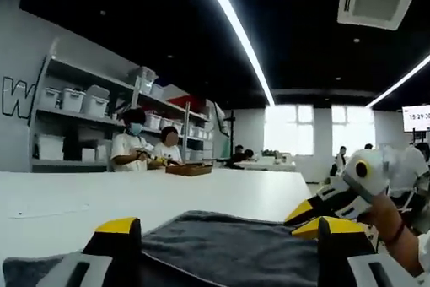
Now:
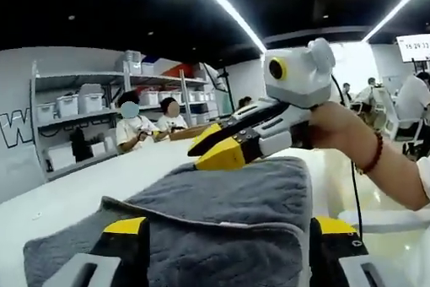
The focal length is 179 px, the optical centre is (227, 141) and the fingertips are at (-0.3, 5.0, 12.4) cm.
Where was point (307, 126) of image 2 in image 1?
[366, 213]
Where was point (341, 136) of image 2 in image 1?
[380, 217]
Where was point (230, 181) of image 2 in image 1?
[252, 242]
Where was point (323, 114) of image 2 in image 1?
[376, 204]
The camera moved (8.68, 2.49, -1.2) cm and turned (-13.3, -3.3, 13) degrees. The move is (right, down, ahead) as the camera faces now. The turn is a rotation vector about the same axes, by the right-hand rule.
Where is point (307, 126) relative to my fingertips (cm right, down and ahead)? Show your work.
Same point in image 1: (366, 213)
Lens distortion: too large to triangulate
Depth ≈ 18.6 cm
Right of the camera ≈ 8.9 cm
Down from the camera ≈ -1.7 cm
From the fingertips = (right, down, depth) − fingertips = (8.9, -1.7, 18.6) − (-0.3, 5.0, 12.4) = (9.2, -6.7, 6.2) cm
Between the fingers? no
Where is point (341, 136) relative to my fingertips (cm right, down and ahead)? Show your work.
Same point in image 1: (380, 217)
Lens distortion: too large to triangulate
Depth ≈ 20.0 cm
Right of the camera ≈ 14.9 cm
Down from the camera ≈ -0.6 cm
From the fingertips = (right, down, depth) − fingertips = (14.9, -0.6, 20.0) − (-0.3, 5.0, 12.4) = (15.2, -5.6, 7.6) cm
Between the fingers? no
